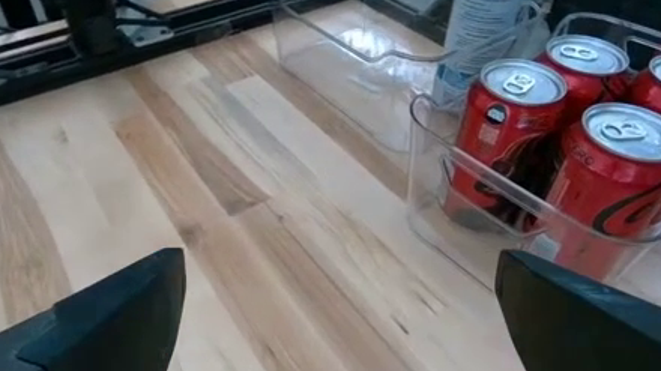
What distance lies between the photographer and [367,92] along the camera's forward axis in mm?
545

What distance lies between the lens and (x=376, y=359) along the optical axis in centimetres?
31.8

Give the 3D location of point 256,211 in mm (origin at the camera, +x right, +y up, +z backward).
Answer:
(-64, -22, -411)

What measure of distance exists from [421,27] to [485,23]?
0.719ft

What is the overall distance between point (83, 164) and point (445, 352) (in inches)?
14.10

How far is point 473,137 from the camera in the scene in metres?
0.342

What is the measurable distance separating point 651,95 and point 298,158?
0.276 m

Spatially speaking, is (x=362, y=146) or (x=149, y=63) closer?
(x=362, y=146)

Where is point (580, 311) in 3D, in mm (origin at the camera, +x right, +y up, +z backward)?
(41, -21, -82)

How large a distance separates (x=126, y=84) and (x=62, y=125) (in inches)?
3.58

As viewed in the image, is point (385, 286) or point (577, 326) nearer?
point (577, 326)

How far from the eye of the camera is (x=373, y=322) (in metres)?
0.338

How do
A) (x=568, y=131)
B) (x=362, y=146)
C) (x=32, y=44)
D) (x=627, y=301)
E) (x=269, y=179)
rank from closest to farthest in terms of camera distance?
1. (x=627, y=301)
2. (x=568, y=131)
3. (x=269, y=179)
4. (x=362, y=146)
5. (x=32, y=44)

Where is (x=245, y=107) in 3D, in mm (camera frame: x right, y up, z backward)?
(-92, 84, -522)

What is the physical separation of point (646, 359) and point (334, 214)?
0.344 m

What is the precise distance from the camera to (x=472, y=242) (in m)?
0.390

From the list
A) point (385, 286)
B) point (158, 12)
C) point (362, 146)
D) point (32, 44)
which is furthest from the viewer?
point (158, 12)

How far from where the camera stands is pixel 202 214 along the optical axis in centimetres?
40.6

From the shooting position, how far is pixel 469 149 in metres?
0.351

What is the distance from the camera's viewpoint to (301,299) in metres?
0.349

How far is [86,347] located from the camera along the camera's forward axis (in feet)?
0.210

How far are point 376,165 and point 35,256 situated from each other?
299mm

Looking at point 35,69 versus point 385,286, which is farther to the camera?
point 35,69
